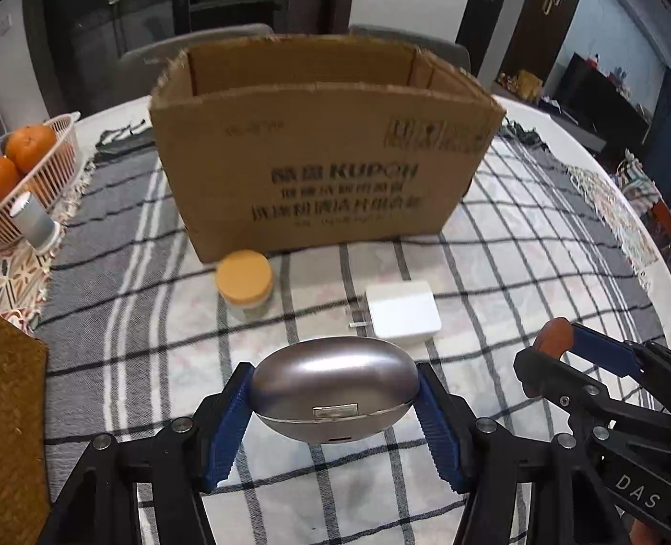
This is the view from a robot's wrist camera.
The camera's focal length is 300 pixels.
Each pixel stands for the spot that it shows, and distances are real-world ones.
Distance (the point at (147, 121), the point at (183, 375))	442 millimeters
camera depth of the point at (183, 375)	186 millimeters
depth to the point at (303, 525)	139 millimeters
greater camera distance (the point at (111, 197), the point at (323, 136))	the point at (111, 197)
direct distance the point at (303, 525)–the point at (219, 407)	136 millimeters
depth to the point at (146, 488)	134 millimeters
